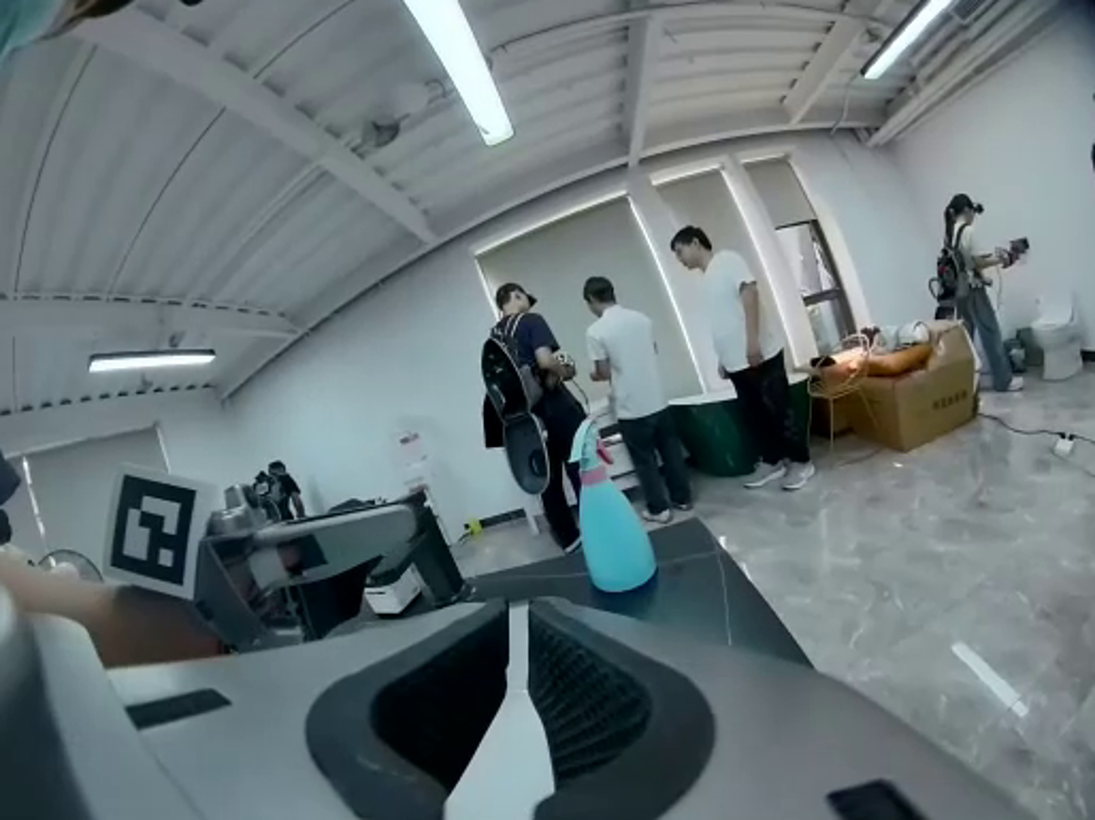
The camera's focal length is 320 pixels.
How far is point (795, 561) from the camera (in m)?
1.129
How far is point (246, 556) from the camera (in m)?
0.148
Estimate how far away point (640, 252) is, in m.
2.659
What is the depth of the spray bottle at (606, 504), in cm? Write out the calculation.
Physical size ≈ 21.2 cm
Edge pixels: (586, 423), (627, 588)
Size in pixels = √((627 - 586)² + (588 - 423)²) = 170 px
Depth = focal length × physical size / size in pixels = 320 × 21.2 / 170 = 39.9 cm
